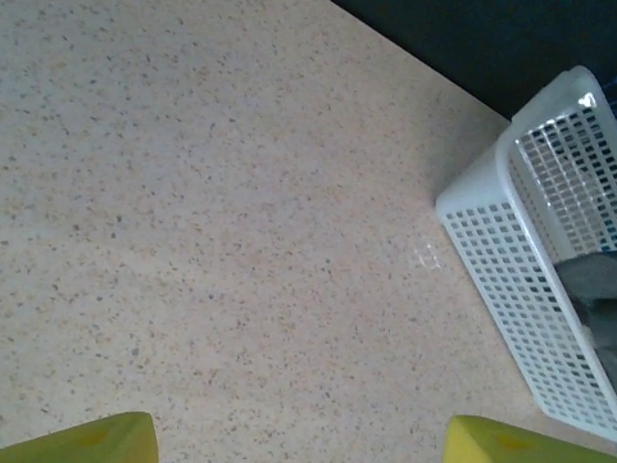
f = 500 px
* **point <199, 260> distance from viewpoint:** 34 cm.
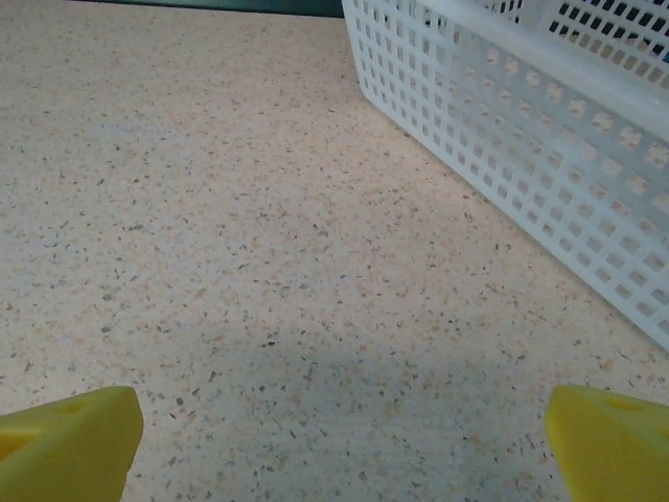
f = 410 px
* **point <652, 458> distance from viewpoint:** 6 cm.
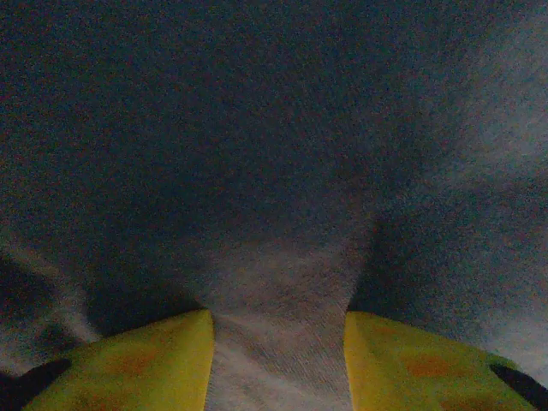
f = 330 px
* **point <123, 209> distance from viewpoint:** 7 cm.
